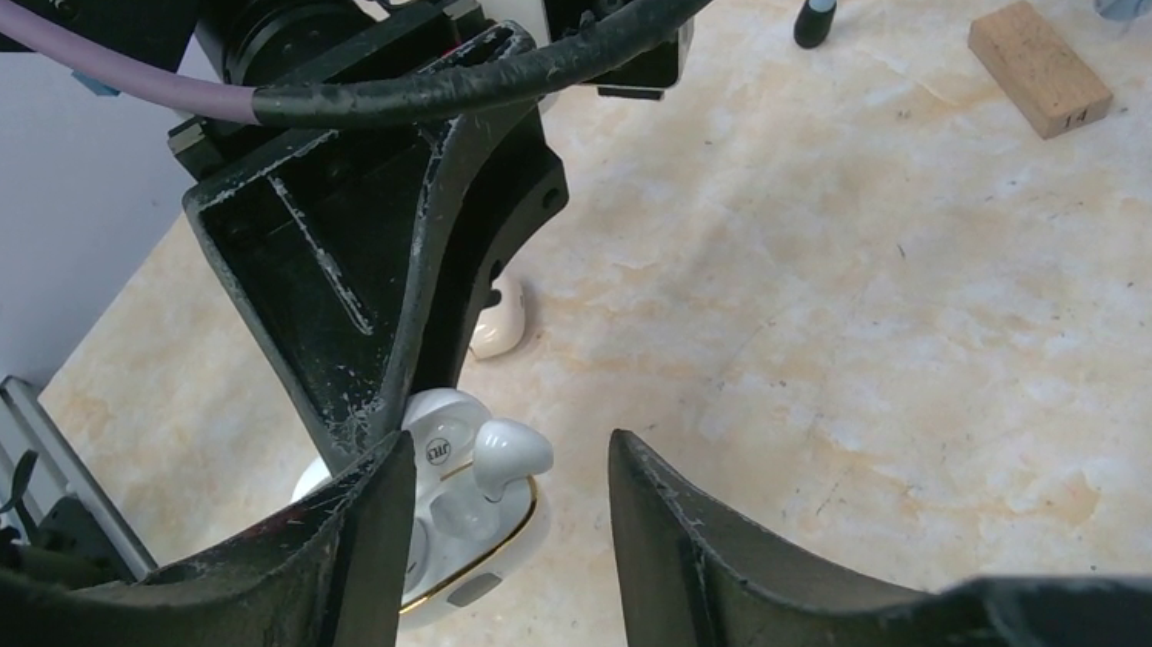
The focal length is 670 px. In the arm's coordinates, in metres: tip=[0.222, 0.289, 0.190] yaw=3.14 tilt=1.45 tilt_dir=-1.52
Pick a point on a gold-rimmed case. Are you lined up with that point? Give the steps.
Gold-rimmed case: pixel (485, 541)
Spot straight below the gripper: (518, 450)
Offset right in the image: about -0.013 m
Offset up in the image: about -0.017 m
Image right, in the arm's axes = (cos(yaw), sin(yaw)) = (cos(3.14), sin(3.14)) = (-1.000, 0.002)
Image up, in the arm's axes = (-sin(yaw), cos(yaw)) = (-0.002, -1.000)
Move = offset right * image right + offset up * image up = -0.013 * (-1.000, 0.002) + (-0.017) * (-0.002, -1.000) = (0.013, 0.017) m
Goal = tip + move = (0.222, 0.289) + (0.013, 0.017) = (0.235, 0.306) m
Length of the move = sqrt(0.013^2 + 0.017^2) = 0.021 m
Lined up (within 0.02 m)? 0.021 >= 0.02, so no
